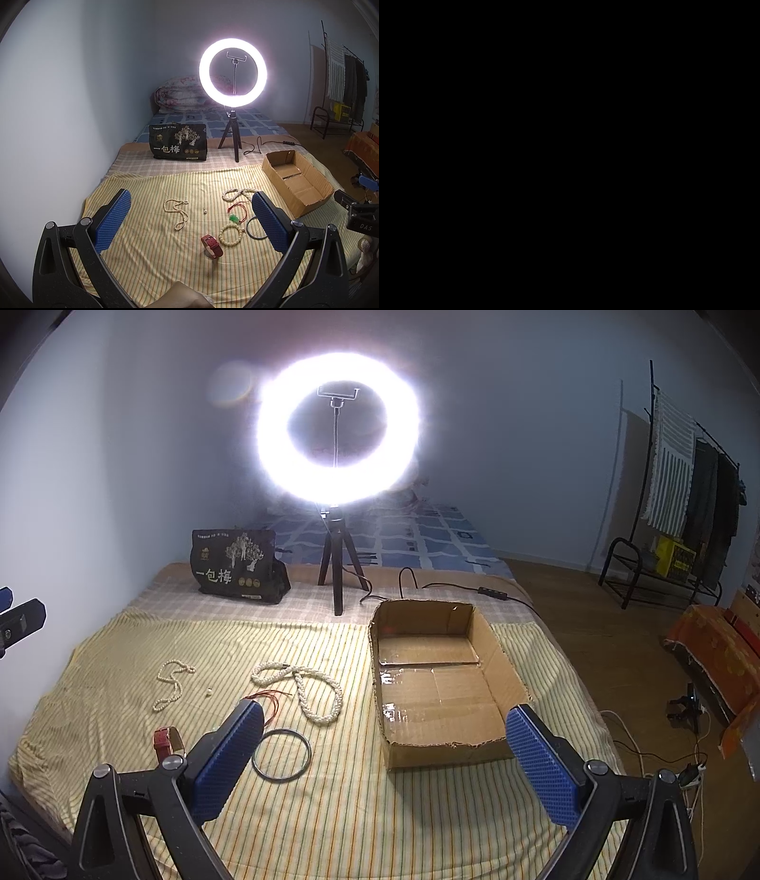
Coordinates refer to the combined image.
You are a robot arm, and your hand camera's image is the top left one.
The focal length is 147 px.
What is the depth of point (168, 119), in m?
1.158
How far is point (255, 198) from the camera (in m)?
0.100
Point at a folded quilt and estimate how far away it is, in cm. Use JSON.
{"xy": [182, 95], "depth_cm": 122.4}
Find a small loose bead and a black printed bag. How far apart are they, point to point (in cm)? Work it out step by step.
Small loose bead: pixel (205, 210), depth ≈ 37.8 cm
Black printed bag: pixel (177, 142), depth ≈ 58.2 cm
Offset across the image ≈ 21.6 cm
Depth offset = 58.2 − 37.8 = 20.4 cm
Total distance = √(offset across the image² + depth offset²) = √(21.6² + 20.4²) = 29.7 cm
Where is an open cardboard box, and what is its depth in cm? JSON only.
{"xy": [296, 180], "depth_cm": 41.9}
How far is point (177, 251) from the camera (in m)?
0.275
